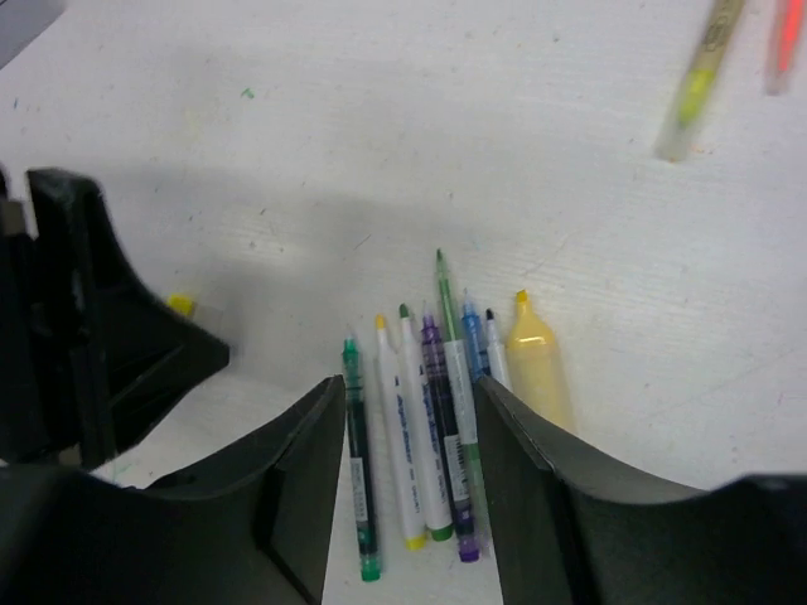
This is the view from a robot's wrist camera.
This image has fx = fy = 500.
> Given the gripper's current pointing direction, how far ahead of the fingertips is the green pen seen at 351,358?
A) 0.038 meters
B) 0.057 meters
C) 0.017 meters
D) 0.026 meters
B
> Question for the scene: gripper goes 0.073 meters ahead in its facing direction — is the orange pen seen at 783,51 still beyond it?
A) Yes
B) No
A
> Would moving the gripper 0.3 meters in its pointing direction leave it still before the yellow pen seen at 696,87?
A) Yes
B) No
B
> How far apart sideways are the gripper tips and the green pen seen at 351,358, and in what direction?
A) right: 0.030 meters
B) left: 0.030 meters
B
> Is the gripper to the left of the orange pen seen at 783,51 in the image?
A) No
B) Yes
B
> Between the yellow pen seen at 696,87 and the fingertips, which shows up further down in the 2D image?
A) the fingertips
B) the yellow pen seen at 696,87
A
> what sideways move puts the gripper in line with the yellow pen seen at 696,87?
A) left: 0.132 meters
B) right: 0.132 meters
B
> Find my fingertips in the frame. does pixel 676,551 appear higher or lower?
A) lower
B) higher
A
